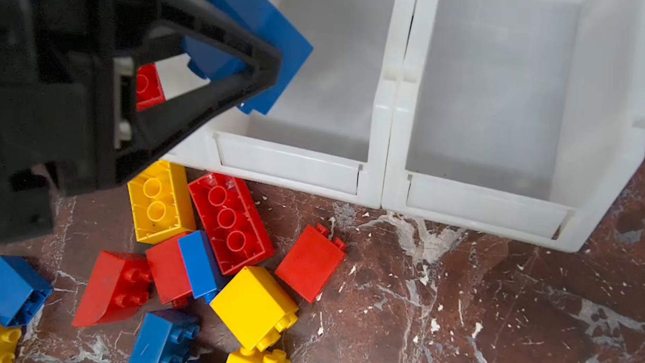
**If the photo were flipped horizontally, which side would the blue lego near (x=11, y=290) be on, left or right?**
right

**If the red lego near (x=315, y=255) were moved slightly rightward in the frame, would it get farther from the blue brick near (x=168, y=330) in the image?**
yes

**In a mirrored, selfie-style preview of this shot, which way from the blue lego near (x=11, y=290) is the red lego near (x=315, y=255): right or left?**
left

